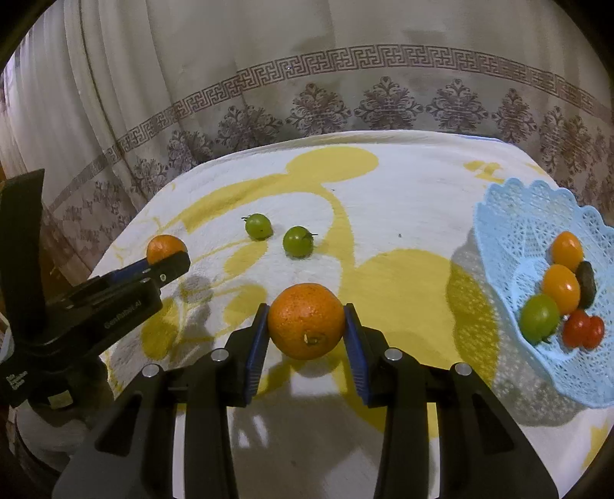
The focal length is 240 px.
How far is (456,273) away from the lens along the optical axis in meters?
0.17

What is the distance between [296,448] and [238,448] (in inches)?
1.66

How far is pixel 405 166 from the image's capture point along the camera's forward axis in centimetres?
30.0

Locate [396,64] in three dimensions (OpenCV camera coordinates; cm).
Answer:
(17.8, -36.2, 32.2)

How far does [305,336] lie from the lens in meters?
0.10

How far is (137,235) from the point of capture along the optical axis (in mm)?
350

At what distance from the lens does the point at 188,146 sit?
54.9cm

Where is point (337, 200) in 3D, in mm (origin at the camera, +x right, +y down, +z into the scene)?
(39, -62, 280)

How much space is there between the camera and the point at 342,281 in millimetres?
202

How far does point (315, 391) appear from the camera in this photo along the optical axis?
0.465 ft

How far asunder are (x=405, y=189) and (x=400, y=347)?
0.19 m

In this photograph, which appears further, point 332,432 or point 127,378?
point 127,378

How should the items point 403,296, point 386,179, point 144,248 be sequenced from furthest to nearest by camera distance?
point 144,248 > point 386,179 > point 403,296

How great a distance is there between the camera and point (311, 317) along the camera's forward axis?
10.3cm

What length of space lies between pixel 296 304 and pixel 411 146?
1.161ft

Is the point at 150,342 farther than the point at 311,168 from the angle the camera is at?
No

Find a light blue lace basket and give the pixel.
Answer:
(510, 230)

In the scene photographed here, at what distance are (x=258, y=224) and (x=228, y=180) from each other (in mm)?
177
